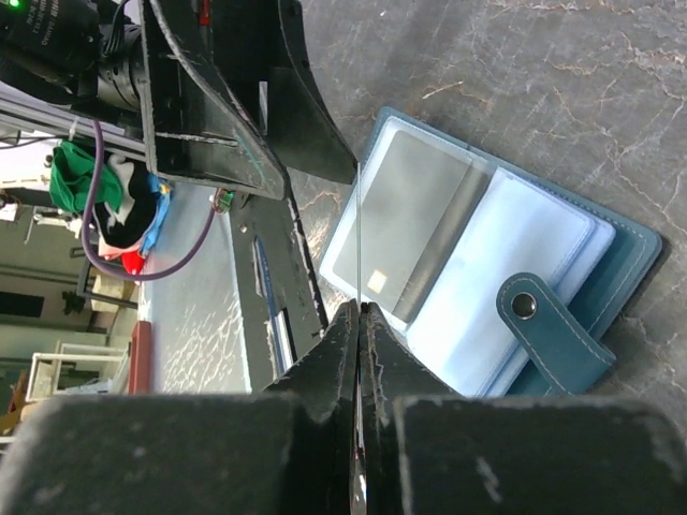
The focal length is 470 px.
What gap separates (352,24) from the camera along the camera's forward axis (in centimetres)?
38.4

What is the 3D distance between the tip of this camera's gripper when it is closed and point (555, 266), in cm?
7.2

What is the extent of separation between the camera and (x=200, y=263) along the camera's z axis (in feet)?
2.030

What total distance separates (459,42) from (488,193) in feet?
0.347

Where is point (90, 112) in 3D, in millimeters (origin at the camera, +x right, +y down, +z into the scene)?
(-189, -109, 354)

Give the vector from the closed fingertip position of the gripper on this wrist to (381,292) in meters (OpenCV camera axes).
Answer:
(0.015, 0.001, 0.095)

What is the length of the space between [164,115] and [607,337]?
0.229 m

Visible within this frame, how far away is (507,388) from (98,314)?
6167mm

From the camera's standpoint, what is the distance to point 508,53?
227 millimetres

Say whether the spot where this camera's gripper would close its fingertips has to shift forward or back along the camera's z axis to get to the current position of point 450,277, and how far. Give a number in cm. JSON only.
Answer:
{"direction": "forward", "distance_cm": 6.8}

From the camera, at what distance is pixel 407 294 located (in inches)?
9.34

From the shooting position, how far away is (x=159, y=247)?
888 mm

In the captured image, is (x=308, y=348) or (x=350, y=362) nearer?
(x=350, y=362)

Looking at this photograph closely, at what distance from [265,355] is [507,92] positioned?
27.2 cm

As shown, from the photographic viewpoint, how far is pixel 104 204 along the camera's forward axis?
89.8 centimetres

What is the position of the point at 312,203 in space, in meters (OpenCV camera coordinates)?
(-0.024, -0.044, 0.379)

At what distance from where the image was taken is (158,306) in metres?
0.790

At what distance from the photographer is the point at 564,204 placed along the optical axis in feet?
0.543

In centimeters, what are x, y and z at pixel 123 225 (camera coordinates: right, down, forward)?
(-42.5, -6.2, 91.9)

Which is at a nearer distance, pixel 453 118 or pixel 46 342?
pixel 453 118

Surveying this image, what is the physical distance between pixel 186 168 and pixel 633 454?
0.257 m

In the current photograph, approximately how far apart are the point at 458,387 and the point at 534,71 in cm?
14.7

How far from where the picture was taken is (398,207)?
23.7 cm

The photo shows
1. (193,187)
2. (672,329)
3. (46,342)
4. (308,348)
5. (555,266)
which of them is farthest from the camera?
(46,342)

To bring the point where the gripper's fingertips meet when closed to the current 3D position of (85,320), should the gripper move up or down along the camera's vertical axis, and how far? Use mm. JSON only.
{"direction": "down", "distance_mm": 713}

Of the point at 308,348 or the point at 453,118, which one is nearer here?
the point at 453,118

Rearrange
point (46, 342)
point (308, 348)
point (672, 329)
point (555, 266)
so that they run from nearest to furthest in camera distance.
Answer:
point (672, 329) → point (555, 266) → point (308, 348) → point (46, 342)
